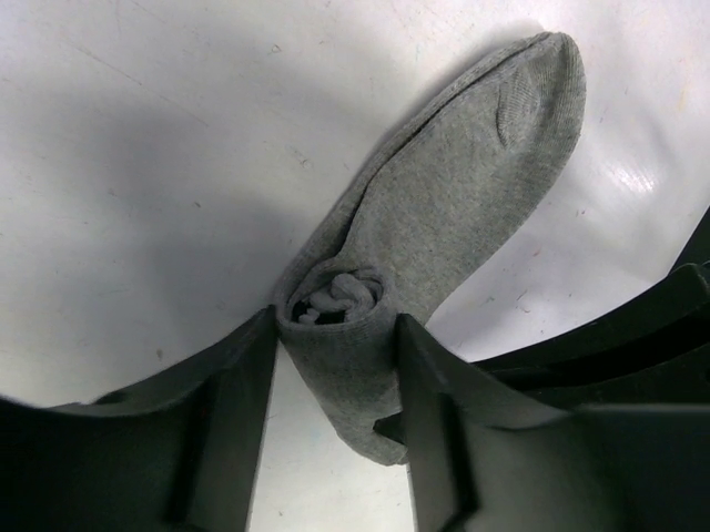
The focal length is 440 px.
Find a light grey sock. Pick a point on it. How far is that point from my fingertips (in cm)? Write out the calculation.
Where the fingertips would meet: pixel (336, 320), depth ~ 14.9 cm
Light grey sock: pixel (452, 185), depth ~ 17.3 cm
Forward = object depth - fingertip depth = 17.3 - 14.9 = 2.4 cm
Right of the fingertips ~ 4.5 cm
Down from the fingertips ~ -5.1 cm
Total distance = sqrt(forward**2 + right**2 + down**2) = sqrt(2.4**2 + 4.5**2 + (-5.1)**2) = 7.2 cm
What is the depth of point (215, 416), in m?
0.085
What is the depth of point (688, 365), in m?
0.121
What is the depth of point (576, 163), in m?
0.227
